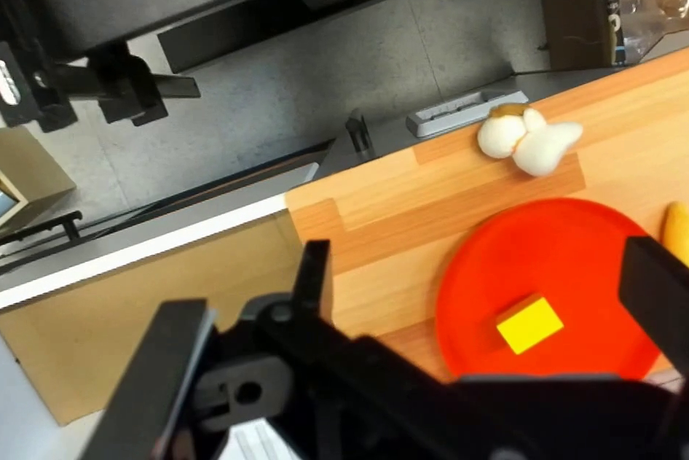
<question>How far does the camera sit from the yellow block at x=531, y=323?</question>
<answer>16.6 in.</answer>
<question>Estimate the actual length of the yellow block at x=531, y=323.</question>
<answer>1.8 in.</answer>
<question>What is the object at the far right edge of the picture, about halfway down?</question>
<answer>It is a yellow, rounded object that is only partly in view.</answer>
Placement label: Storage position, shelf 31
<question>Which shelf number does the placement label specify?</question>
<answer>The placement label specifies shelf 31.</answer>
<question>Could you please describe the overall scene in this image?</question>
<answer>The image looks down on a wooden surface bearing a round red plate, a yellow block and a pale, rounded object near the edge. Black gripper parts occupy the lower foreground, and a brown panel lies to the left. A grey floor and dark equipment are visible beyond the table.</answer>
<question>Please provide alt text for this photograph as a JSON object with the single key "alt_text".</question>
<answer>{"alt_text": "A wrist-camera view of a wooden tabletop holding a red plate with a yellow block on it, with black gripper parts in the foreground."}</answer>
